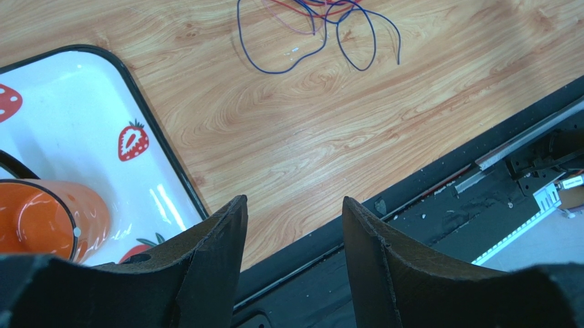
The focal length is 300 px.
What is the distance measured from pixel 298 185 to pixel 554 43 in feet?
1.631

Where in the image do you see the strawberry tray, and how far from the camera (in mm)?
[82,116], 299 mm

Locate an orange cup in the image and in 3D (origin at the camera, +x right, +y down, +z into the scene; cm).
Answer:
[48,222], at (-24.0, 5.4, 28.3)

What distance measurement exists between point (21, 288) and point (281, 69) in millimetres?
356

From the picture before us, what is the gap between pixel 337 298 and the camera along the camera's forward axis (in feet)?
1.204

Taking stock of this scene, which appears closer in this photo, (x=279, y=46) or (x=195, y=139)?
(x=195, y=139)

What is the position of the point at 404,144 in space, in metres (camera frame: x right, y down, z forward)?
(0.148, -0.030, 0.403)

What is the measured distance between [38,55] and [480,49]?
55.5cm

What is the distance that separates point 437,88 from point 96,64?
1.390ft

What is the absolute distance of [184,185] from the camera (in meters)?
0.312

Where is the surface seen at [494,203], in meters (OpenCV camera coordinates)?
(0.293, 0.055, 0.434)

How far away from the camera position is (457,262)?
0.072 meters

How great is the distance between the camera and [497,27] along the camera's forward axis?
45.4 cm

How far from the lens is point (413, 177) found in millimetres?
410

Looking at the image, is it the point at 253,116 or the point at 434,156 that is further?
the point at 434,156

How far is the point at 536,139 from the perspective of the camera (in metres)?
0.456

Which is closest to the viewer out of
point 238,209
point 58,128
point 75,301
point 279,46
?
point 75,301

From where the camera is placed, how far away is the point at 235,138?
0.344 m

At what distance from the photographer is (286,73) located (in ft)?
1.189
